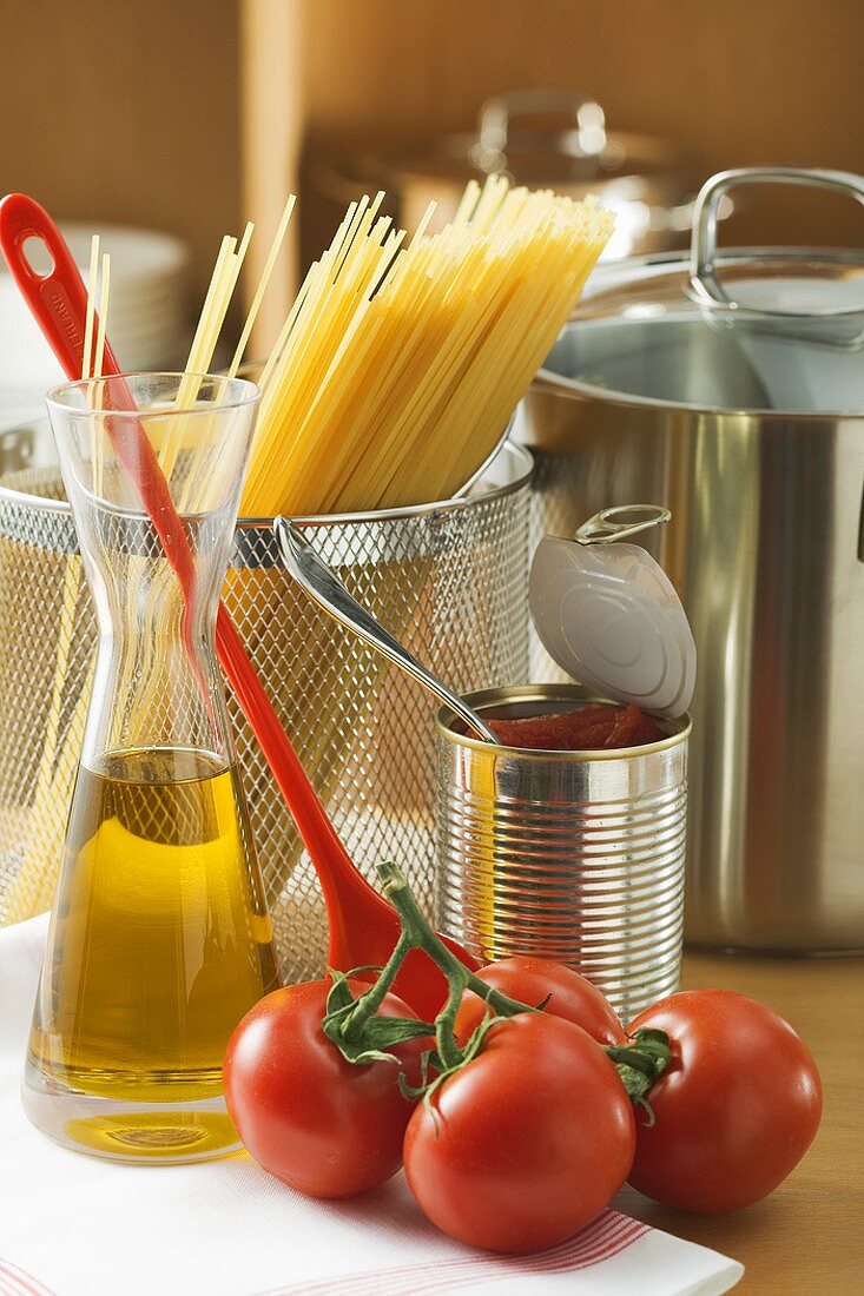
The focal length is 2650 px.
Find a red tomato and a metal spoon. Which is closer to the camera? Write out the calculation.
Red tomato: pixel (521, 1137), depth ~ 65.9 cm
Metal spoon: pixel (362, 619), depth ~ 77.9 cm
Depths: 65.9 < 77.9
Answer: red tomato
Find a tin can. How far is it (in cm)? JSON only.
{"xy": [565, 847], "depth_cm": 76.9}
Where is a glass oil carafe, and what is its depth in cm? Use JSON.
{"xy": [153, 795], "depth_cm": 73.1}
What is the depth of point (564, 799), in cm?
76.5
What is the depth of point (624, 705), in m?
0.81
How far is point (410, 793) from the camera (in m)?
0.86
